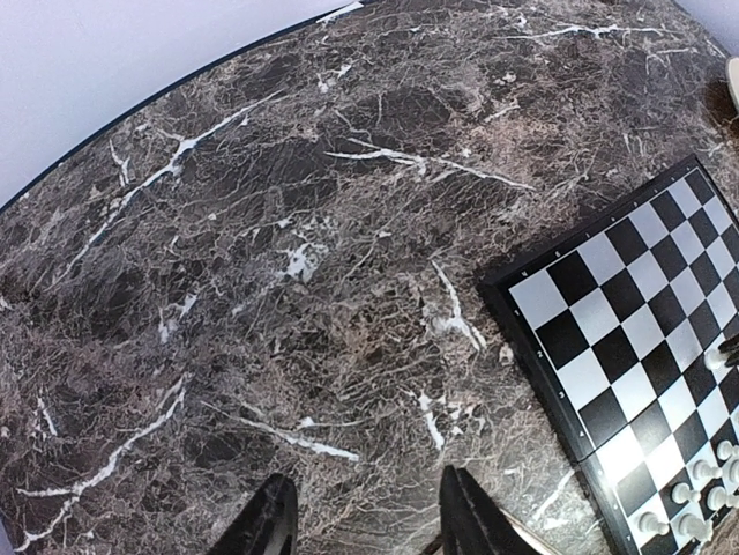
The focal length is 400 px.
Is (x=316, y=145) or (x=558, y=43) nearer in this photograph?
(x=316, y=145)

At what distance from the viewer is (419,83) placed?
0.329 metres

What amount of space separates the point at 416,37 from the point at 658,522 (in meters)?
0.472

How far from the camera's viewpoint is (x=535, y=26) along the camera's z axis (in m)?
0.353

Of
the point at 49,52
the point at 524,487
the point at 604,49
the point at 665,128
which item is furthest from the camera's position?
the point at 604,49

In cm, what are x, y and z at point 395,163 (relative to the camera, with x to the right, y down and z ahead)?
(2.9, -9.1, 30.5)

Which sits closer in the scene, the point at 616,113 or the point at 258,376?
the point at 258,376

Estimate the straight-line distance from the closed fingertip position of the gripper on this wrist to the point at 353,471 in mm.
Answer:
165

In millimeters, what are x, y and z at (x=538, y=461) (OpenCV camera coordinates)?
(123, 125, 234)

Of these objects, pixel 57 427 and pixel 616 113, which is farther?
pixel 616 113

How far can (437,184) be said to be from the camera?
298mm

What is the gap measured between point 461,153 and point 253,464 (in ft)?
0.928

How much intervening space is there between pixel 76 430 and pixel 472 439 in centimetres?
31.1

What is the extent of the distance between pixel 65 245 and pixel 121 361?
0.452 ft

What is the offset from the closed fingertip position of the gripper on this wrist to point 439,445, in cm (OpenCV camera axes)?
(5.0, 5.6, 15.0)

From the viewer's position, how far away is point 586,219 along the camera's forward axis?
11.14 inches

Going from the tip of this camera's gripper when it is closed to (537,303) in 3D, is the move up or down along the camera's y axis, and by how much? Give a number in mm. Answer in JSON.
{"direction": "up", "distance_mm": 37}

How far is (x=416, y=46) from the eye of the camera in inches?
13.59

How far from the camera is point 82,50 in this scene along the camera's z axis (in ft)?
0.894

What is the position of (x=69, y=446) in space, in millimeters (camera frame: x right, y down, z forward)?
(-244, 141, 251)

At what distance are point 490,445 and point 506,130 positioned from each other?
0.253 m

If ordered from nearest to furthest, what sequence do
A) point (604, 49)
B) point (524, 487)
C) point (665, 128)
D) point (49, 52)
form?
point (524, 487), point (49, 52), point (665, 128), point (604, 49)

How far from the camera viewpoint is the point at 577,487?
0.225 metres

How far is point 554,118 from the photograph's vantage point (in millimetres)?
313

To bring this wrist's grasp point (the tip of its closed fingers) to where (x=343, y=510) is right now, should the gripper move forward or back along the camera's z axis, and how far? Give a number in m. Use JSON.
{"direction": "forward", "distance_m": 0.141}

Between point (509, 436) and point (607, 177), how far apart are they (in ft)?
0.765

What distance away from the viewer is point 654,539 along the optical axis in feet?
0.625
